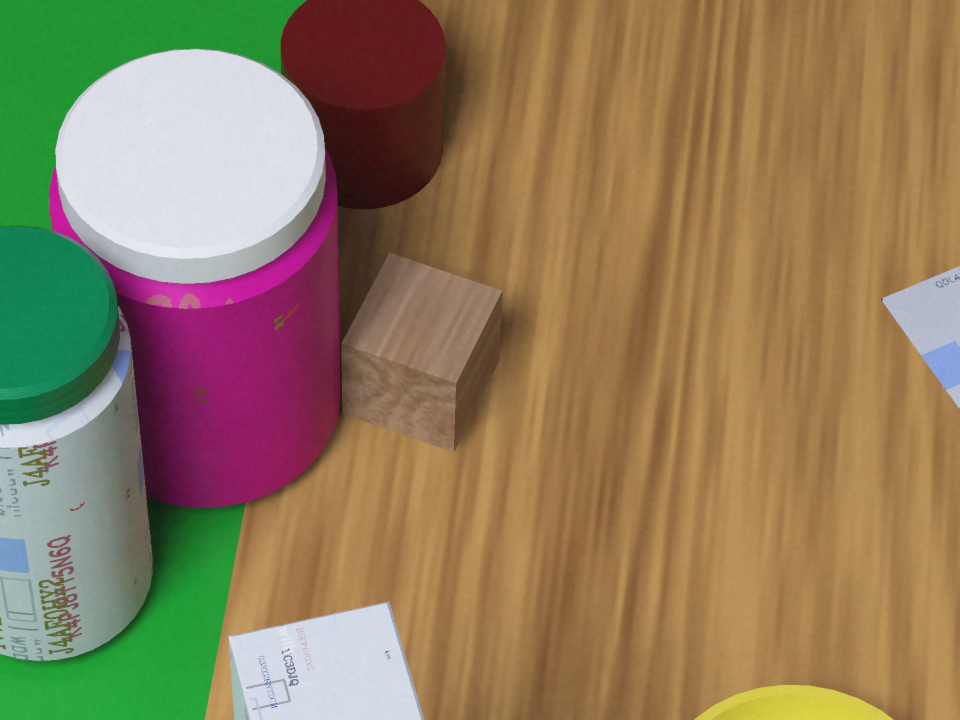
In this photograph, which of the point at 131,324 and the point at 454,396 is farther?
the point at 454,396

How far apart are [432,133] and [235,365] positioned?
14.6 centimetres

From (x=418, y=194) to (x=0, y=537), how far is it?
21.6cm

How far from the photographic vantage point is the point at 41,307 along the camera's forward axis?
2.894ft

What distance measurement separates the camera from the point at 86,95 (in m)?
0.935

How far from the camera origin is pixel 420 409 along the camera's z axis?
1.008 m

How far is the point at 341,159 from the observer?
41.41 inches

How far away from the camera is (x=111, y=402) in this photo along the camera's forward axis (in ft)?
2.921

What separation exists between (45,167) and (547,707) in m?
0.246

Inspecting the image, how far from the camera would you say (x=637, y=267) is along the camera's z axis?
106.0cm

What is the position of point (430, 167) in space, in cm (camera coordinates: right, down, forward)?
(-1.5, -6.0, 107.2)

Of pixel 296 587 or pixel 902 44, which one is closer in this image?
pixel 296 587

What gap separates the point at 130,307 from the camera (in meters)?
0.924

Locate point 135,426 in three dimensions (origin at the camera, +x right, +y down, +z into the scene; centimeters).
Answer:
(-9.2, 1.8, 92.1)

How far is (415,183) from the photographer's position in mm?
1070

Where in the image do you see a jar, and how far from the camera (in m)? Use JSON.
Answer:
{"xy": [212, 264], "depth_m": 0.910}

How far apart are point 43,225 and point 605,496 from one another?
197mm

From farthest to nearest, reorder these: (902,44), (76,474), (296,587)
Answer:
(902,44) > (296,587) > (76,474)
